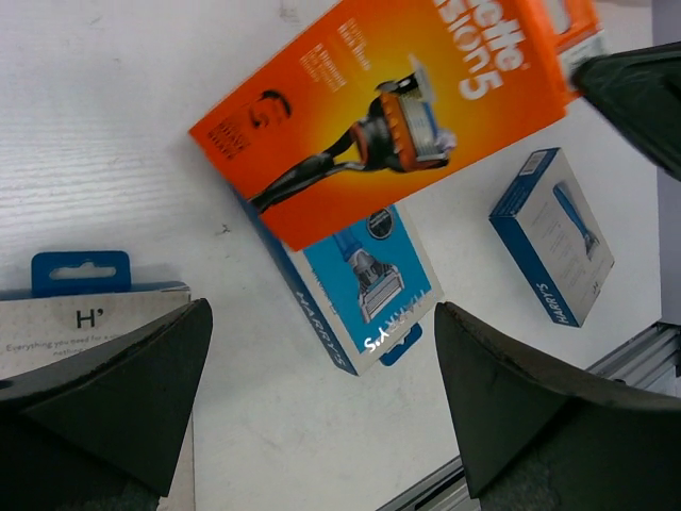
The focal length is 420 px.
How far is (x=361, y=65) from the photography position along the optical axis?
0.195m

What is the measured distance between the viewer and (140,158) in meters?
0.269

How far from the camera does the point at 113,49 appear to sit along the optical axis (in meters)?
0.257

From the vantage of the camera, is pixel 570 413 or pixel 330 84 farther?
pixel 330 84

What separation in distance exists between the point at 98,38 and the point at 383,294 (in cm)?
26.0

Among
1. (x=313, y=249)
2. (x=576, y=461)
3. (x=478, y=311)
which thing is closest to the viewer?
(x=576, y=461)

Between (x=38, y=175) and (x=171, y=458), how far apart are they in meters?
0.209

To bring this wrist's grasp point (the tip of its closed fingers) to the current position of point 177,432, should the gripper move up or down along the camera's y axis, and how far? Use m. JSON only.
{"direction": "down", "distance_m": 0.032}

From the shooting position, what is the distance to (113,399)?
85 millimetres

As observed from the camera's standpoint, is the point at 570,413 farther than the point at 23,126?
No

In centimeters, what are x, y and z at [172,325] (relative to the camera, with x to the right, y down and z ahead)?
(-4.5, 1.8, 11.5)

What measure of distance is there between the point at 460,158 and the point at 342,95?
6.7cm

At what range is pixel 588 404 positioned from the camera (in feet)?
0.200

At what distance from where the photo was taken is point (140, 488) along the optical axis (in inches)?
3.80

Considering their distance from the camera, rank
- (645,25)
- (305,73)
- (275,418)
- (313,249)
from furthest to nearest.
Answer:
(645,25) → (275,418) → (313,249) → (305,73)

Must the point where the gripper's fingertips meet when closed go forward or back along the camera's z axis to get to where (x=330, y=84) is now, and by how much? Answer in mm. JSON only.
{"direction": "forward", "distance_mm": 55}

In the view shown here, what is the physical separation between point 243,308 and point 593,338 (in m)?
0.521

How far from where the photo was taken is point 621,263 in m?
0.620

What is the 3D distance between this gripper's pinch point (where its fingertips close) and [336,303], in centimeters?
16.6

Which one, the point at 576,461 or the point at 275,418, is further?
the point at 275,418

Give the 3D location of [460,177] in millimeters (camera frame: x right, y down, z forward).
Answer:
(124, -84, 425)

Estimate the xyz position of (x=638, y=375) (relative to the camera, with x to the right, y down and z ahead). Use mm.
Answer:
(494, 189, 679)

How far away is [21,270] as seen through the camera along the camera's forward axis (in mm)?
240

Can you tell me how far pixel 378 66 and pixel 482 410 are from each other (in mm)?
157

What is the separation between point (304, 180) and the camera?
0.786 ft

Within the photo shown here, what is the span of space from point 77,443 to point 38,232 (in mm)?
220

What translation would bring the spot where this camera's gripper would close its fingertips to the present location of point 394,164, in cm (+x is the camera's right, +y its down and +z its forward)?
(3.5, -6.8, 7.2)
